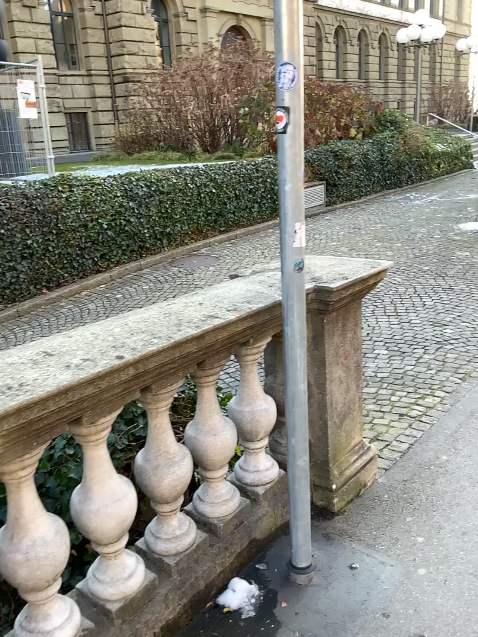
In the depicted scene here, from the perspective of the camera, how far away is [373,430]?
3393 millimetres

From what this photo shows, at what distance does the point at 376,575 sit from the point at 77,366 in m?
1.47

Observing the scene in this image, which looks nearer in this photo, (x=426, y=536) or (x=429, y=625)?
(x=429, y=625)

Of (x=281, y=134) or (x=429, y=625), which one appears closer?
(x=281, y=134)

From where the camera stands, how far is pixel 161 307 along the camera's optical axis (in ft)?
6.32

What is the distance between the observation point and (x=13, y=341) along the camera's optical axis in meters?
1.60

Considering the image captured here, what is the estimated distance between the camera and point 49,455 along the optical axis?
7.04 ft

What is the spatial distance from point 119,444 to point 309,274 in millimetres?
1021

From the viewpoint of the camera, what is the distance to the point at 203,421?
2125 millimetres

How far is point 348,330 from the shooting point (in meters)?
2.62

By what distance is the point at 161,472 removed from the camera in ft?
6.43

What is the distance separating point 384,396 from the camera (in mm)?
3869

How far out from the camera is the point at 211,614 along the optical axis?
6.74ft

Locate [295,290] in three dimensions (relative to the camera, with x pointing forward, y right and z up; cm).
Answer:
(201, 19, 9)

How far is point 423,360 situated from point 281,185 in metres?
3.06

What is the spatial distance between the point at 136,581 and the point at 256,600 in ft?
1.58

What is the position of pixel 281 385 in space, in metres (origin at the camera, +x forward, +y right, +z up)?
(2.55, 0.18, -0.29)

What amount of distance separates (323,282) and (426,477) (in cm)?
119

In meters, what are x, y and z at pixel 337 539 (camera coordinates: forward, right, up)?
(2.44, 0.40, -0.91)

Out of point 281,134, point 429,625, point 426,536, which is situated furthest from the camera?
point 426,536

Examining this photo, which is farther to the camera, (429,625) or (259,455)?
(259,455)

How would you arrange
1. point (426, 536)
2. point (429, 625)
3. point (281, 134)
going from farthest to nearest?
point (426, 536) → point (429, 625) → point (281, 134)

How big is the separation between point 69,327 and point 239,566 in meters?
1.16
